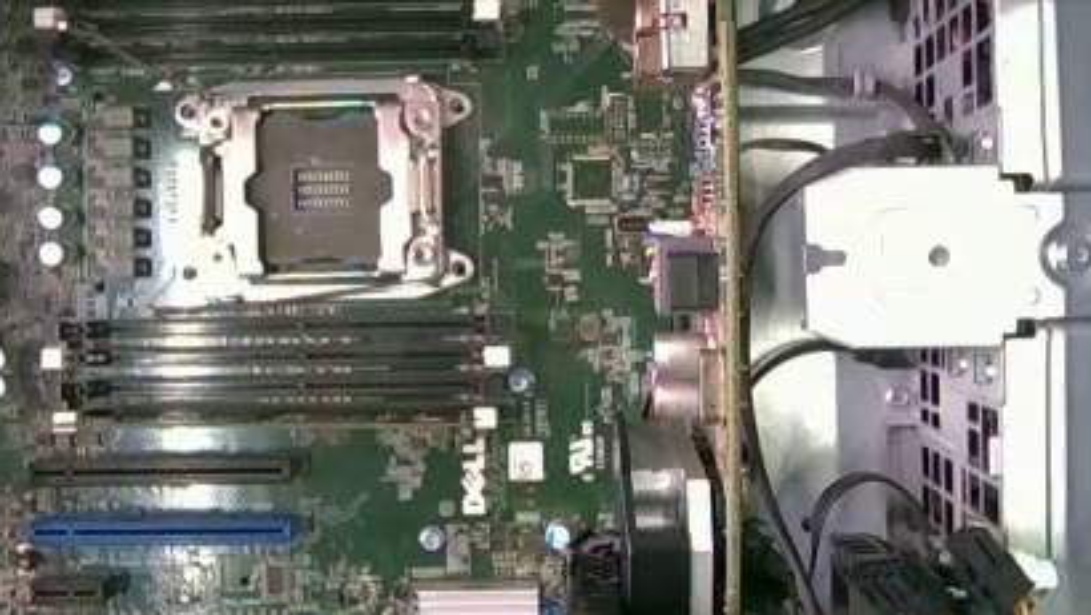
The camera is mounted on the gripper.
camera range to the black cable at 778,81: 374 millimetres.
